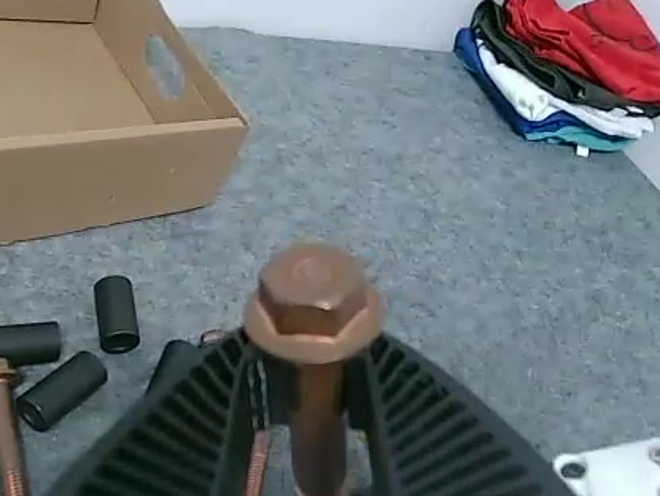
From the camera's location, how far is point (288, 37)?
2.070 ft

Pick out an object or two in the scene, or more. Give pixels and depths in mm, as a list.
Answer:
- bolt (312,312): 115 mm

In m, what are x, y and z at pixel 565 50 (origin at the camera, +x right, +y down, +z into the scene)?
(0.218, -0.183, 0.652)

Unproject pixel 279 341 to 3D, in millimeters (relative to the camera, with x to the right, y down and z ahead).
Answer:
(-8, 15, 118)

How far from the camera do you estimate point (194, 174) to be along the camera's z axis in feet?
1.293

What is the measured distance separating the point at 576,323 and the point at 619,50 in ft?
1.027

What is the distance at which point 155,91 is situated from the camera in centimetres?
46.5

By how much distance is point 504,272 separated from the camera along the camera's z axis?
51.9 centimetres

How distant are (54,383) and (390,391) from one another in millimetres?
237

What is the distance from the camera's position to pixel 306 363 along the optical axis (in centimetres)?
11.7

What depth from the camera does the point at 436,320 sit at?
0.454m

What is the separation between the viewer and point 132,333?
1.122 ft

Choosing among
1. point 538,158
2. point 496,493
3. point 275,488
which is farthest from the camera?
point 538,158

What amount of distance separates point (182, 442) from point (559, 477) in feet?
0.162

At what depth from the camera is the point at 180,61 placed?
1.442 ft

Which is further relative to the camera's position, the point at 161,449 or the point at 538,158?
the point at 538,158

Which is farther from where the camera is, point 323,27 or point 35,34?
point 323,27

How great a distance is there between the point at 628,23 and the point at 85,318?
0.604 m
